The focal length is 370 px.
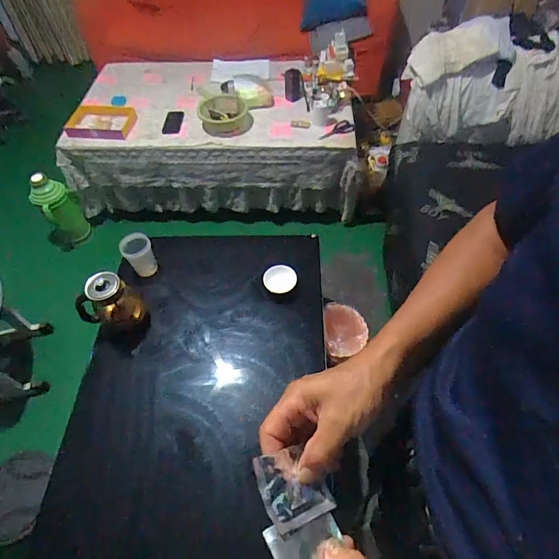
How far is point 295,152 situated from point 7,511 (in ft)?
5.329

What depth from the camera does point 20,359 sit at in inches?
65.96

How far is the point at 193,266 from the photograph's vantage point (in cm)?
134.2

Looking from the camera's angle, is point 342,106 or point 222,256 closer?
point 222,256

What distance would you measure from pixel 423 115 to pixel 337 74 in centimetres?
61.9

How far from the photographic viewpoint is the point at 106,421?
988 millimetres

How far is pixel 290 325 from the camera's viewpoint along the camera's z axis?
121.7cm

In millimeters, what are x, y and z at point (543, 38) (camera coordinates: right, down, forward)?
(1063, -971, 1507)

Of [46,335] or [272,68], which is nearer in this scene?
[46,335]

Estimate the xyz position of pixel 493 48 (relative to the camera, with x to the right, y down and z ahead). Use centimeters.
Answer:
(85.1, -91.8, 149.0)

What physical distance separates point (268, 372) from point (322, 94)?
133.9 cm

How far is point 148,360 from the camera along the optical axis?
1115 mm

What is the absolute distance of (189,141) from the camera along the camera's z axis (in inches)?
69.28

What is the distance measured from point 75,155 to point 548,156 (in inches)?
85.16

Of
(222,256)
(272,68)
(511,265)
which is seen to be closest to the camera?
(511,265)

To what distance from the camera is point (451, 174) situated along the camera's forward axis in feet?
5.497

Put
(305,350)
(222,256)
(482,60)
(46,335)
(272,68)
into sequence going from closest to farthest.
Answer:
(305,350) < (222,256) < (482,60) < (46,335) < (272,68)

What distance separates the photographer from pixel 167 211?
80.27 inches

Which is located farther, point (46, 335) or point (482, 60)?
point (46, 335)

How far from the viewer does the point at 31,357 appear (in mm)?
1679

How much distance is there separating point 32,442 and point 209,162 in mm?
1489

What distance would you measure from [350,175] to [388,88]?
3.794ft

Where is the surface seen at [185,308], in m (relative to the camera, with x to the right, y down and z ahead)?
(-0.317, 0.099, 1.258)
